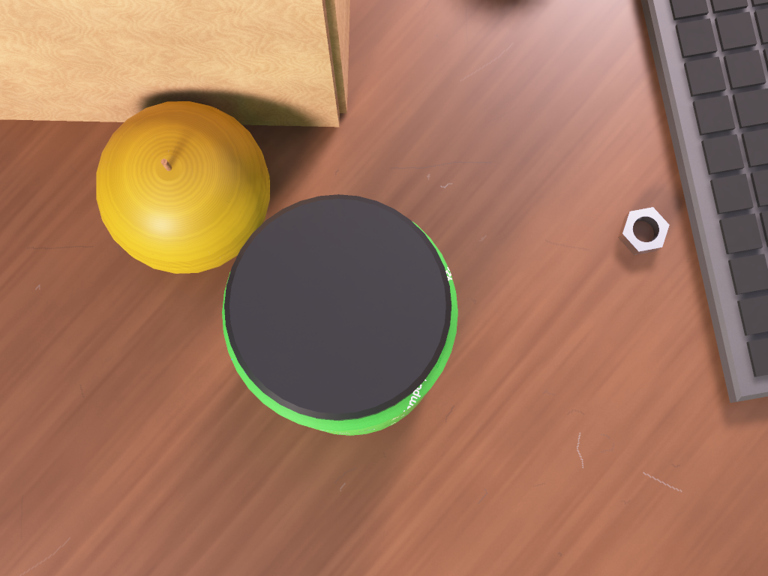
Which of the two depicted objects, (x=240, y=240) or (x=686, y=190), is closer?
(x=240, y=240)

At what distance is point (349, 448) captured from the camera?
0.508 meters

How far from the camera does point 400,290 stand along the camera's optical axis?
14.46 inches

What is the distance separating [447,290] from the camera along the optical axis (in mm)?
368

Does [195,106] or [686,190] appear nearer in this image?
[195,106]

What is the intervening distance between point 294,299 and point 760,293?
244mm

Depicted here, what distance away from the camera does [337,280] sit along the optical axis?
1.206 ft

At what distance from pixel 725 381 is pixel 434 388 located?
0.440 ft

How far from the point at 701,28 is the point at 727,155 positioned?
0.203 ft

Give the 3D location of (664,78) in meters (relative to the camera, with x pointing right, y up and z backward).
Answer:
(0.132, 0.099, -0.521)

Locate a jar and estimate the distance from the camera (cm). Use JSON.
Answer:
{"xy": [340, 314], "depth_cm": 36.6}

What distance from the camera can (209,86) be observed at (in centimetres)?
47.5

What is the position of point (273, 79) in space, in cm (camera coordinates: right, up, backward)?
(-4.6, 8.7, -46.3)

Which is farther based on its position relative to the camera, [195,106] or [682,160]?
[682,160]

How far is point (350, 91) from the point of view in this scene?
1.747ft

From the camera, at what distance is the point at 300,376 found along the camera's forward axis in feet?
1.191

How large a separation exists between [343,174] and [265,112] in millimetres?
48

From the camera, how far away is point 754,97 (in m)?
0.515
